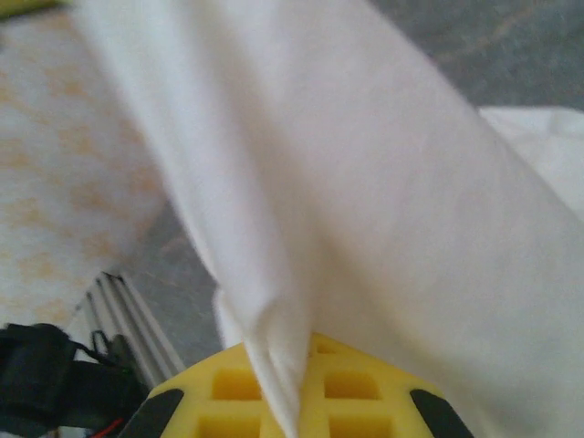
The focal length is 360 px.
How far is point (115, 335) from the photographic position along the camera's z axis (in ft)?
1.601

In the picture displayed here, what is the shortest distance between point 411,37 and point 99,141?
0.522m

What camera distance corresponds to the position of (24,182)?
0.564 metres

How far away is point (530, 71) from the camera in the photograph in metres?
0.275

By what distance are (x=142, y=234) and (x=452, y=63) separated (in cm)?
60.1

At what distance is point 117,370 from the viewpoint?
404mm

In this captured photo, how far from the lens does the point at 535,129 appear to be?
23.6 cm

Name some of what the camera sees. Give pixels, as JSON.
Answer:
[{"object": "t-shirt", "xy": [365, 182]}]

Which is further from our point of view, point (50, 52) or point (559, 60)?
point (50, 52)

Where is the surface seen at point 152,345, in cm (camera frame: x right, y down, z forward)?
(-17.5, 15.9, 43.5)

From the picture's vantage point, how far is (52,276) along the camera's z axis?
24.38 inches

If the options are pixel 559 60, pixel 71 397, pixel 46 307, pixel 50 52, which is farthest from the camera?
pixel 46 307

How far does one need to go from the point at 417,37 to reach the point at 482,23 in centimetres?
7.0

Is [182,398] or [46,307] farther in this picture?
[46,307]

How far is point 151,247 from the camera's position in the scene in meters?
0.577

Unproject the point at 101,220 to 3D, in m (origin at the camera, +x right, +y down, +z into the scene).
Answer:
(-0.353, 0.008, 0.645)

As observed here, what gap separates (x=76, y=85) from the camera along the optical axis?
22.61 inches

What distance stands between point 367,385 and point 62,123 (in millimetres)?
666
